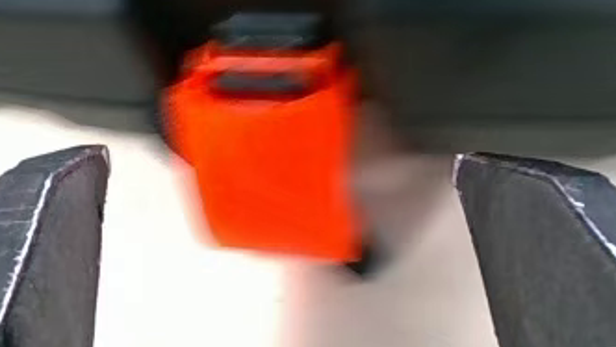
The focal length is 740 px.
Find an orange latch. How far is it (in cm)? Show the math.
Position in the image: (262, 121)
Edges: (257, 50), (266, 250)
Apparent size = √((266 − 257)² + (250 − 50)²) = 200 px
Actual size ≈ 3.2 cm
Distance = focal length × actual size / apparent size = 740 × 3.2 / 200 = 11.8 cm
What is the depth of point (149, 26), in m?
0.118
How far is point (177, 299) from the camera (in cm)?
14.8
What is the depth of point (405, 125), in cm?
12.1
